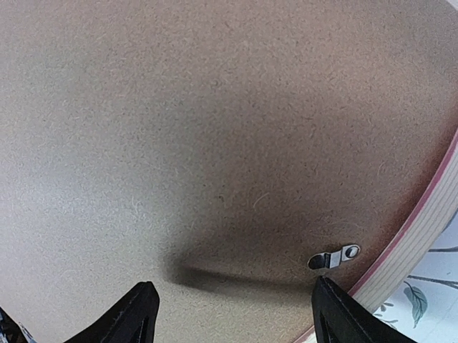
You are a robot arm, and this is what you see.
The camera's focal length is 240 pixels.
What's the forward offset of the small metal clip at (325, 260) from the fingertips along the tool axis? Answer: 0.008 metres
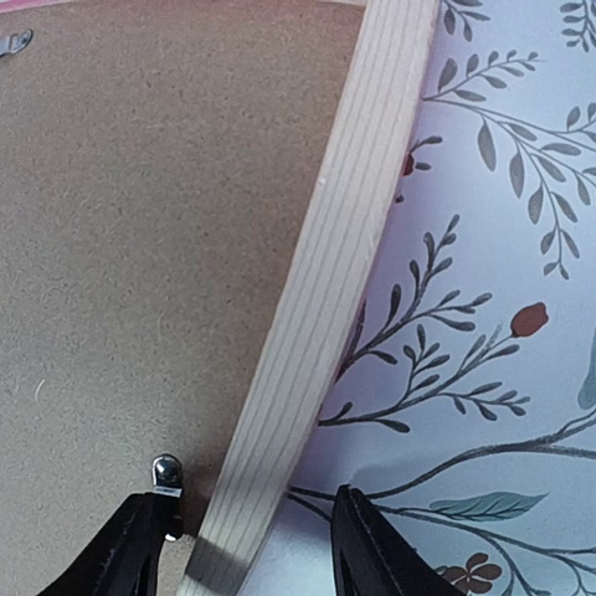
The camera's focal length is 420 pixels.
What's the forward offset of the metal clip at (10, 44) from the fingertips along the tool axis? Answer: 0.088 metres
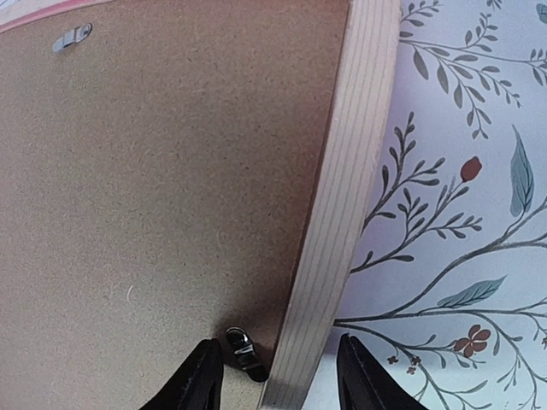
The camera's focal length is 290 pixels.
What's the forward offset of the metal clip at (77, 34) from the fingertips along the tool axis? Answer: 0.059 metres
